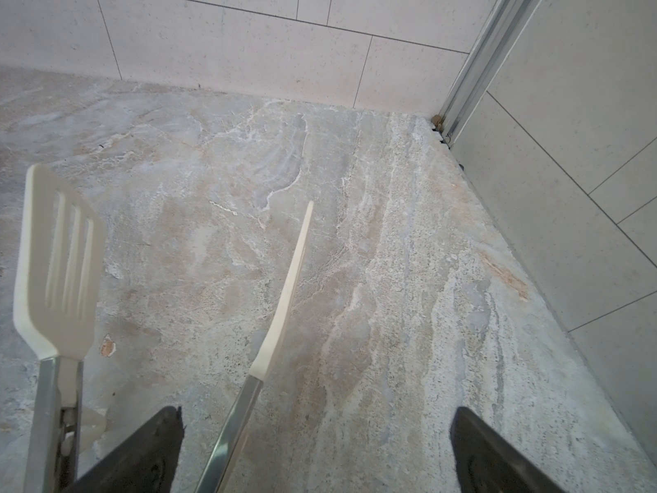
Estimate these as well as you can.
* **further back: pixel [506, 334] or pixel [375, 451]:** Pixel [506, 334].
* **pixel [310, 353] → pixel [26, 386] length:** 15 centimeters.
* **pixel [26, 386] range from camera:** 13 centimeters.
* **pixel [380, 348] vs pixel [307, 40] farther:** Pixel [307, 40].
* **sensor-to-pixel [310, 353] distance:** 18 centimeters.
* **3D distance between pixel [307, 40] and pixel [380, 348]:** 36 centimeters.
